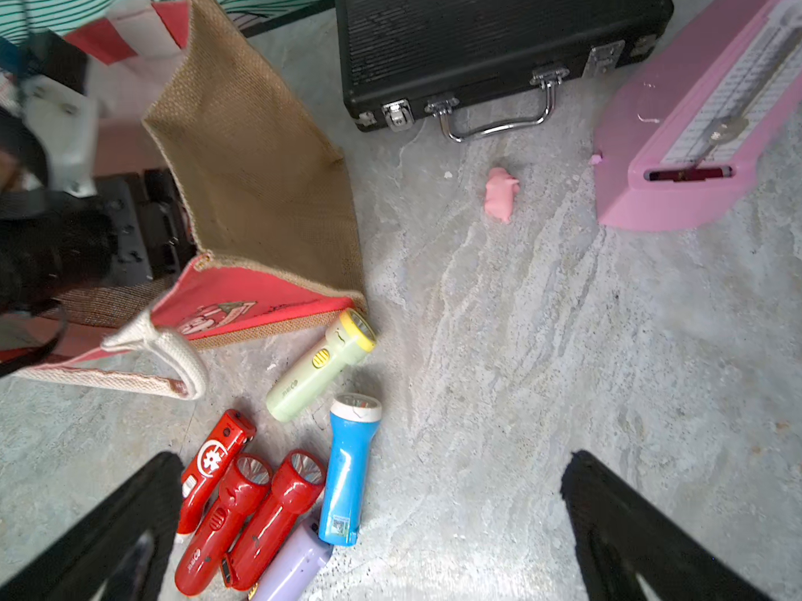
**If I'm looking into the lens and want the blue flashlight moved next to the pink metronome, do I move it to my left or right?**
left

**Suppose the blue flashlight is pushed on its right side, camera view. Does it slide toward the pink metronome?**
no

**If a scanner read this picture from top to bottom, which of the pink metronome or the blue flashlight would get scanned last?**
the blue flashlight

